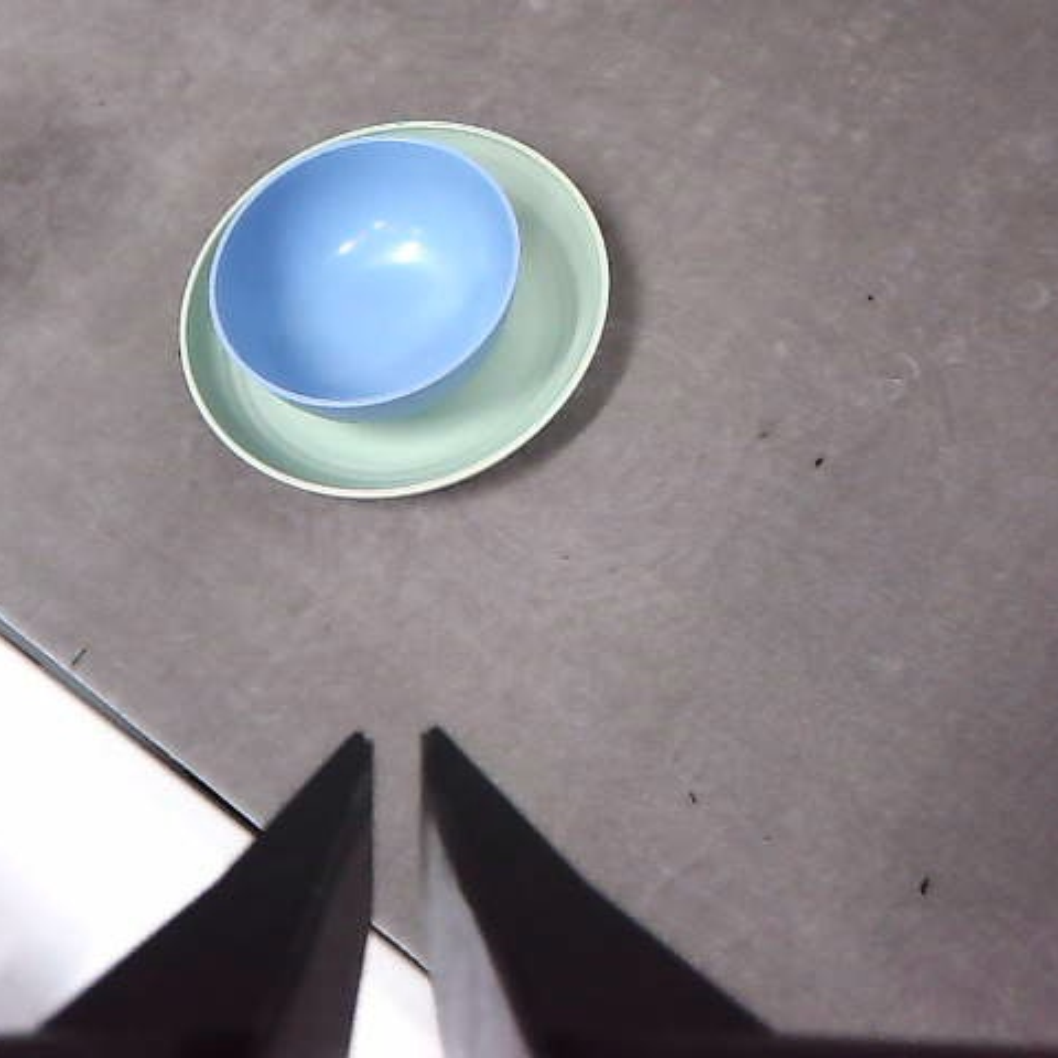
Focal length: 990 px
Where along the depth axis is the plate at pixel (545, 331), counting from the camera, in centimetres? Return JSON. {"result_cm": 45}
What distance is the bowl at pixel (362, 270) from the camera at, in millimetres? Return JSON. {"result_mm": 472}
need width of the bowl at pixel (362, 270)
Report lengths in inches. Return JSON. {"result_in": 5}
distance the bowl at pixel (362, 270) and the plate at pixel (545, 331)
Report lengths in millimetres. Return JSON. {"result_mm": 93}
